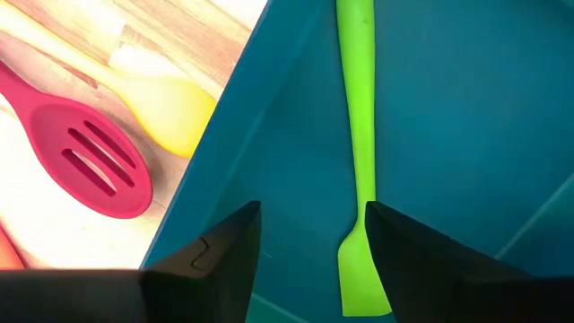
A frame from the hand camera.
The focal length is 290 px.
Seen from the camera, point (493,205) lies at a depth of 0.164 meters.
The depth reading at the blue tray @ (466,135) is 0.155 meters.
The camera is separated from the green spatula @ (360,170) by 0.163 meters.
